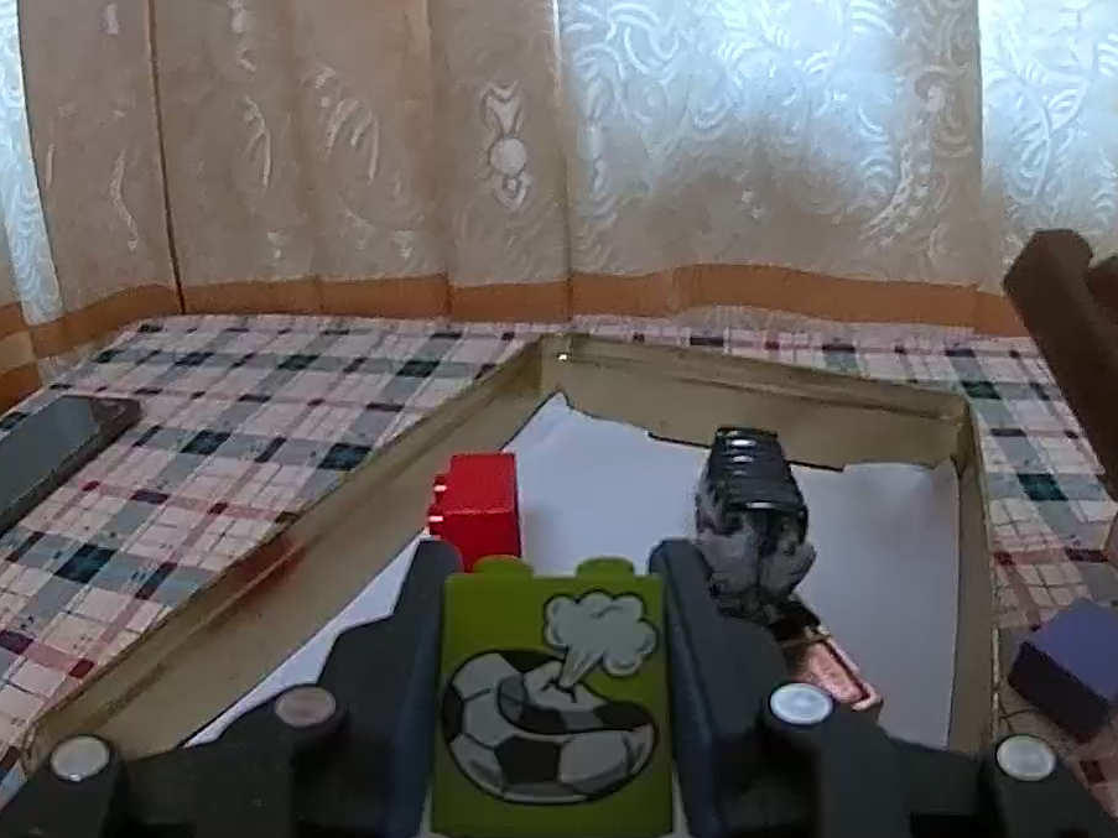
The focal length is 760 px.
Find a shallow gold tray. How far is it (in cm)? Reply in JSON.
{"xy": [377, 492], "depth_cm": 25.1}
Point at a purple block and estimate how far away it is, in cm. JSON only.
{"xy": [1088, 659], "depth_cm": 17.6}
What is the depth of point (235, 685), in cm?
19.5
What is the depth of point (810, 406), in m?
0.31
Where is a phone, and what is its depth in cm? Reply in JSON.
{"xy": [17, 473], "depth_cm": 31.7}
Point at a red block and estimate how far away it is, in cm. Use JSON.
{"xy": [478, 510], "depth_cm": 19.2}
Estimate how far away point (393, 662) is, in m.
0.09
